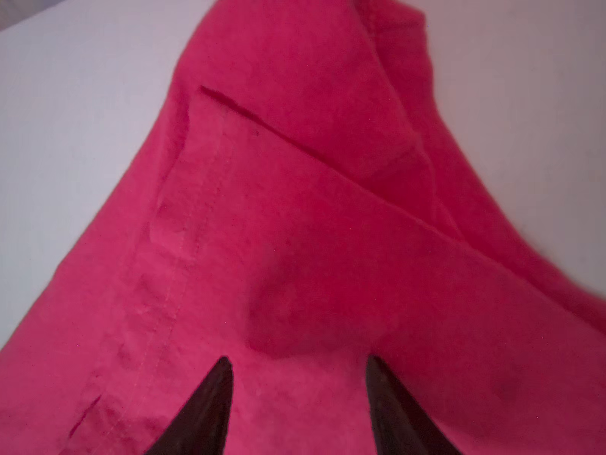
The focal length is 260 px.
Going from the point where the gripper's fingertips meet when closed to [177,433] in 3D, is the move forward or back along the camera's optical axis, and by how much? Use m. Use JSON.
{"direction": "back", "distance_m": 0.033}

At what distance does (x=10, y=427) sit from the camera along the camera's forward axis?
0.510 feet

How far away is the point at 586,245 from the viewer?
0.083 metres

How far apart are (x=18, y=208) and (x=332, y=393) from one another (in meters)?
0.196

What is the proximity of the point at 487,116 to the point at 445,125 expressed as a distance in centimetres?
1.3

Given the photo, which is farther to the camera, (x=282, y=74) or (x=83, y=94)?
(x=83, y=94)

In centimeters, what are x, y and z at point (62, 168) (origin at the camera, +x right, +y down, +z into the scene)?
(-13.0, -3.0, 13.5)

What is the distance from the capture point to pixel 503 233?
87 millimetres

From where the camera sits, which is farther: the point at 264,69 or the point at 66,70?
the point at 66,70

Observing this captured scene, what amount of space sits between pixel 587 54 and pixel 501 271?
68 millimetres

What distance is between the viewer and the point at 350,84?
0.299 ft

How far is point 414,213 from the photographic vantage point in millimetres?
92

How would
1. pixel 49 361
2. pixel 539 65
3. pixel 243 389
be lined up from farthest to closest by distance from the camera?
pixel 49 361
pixel 243 389
pixel 539 65

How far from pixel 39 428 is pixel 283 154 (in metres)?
0.211

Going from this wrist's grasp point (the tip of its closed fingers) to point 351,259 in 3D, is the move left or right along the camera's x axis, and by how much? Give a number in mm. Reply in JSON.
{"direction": "right", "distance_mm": 20}

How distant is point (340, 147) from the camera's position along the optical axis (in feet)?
0.311

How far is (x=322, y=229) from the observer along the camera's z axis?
0.098 m

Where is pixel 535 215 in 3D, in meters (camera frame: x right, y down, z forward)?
(0.078, -0.004, 0.086)

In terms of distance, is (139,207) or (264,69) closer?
(264,69)

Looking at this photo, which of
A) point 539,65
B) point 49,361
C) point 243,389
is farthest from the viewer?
point 49,361

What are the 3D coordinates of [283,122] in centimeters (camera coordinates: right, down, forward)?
(-0.8, -3.8, 9.9)

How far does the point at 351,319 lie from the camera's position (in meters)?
0.097

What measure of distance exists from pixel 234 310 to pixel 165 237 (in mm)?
45

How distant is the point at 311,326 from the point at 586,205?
9.9cm

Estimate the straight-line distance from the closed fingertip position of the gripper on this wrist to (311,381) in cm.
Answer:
1.3

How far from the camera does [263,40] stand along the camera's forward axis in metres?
0.097

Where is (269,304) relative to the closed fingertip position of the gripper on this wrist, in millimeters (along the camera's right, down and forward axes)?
(-12, -20, 10)
